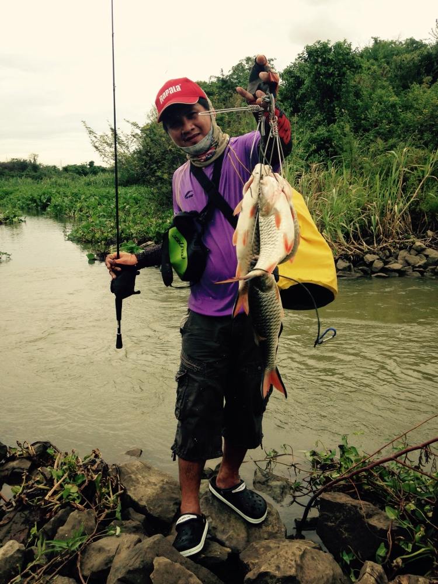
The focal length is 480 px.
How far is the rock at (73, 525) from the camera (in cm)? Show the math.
Edge pixels: (55, 534), (96, 525)
True size ≈ 20.4 cm
Size in pixels = √((96 − 55)² + (534 − 525)²) = 42 px
Distance from the camera = focal length × true size / size in pixels = 480 × 20.4 / 42 = 233.1 cm
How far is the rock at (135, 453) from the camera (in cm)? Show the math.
Edge pixels: (125, 451), (142, 454)
True size ≈ 11.0 cm
Size in pixels = √((142 − 125)² + (454 − 451)²) = 17 px
Distance from the camera = focal length × true size / size in pixels = 480 × 11.0 / 17 = 310.6 cm
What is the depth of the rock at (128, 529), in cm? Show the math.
Edge pixels: (108, 527), (143, 528)
True size ≈ 17.7 cm
Size in pixels = √((143 − 108)² + (528 − 527)²) = 35 px
Distance from the camera = focal length × true size / size in pixels = 480 × 17.7 / 35 = 242.7 cm
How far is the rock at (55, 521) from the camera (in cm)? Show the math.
Edge pixels: (70, 507), (46, 539)
True size ≈ 19.7 cm
Size in pixels = √((70 − 46)² + (539 − 507)²) = 40 px
Distance from the camera = focal length × true size / size in pixels = 480 × 19.7 / 40 = 236.4 cm
